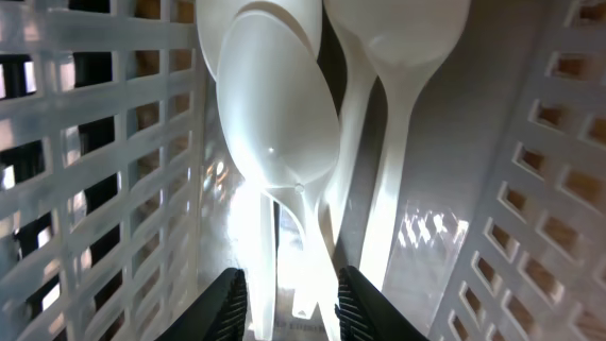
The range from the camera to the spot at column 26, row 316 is seven centimetres.
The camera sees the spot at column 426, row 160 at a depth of twelve centimetres.
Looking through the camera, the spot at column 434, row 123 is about twelve centimetres away.
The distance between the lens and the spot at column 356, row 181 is thirteen centimetres.
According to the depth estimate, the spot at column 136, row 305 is eleven centimetres from the camera.
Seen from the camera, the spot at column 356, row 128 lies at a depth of twelve centimetres.
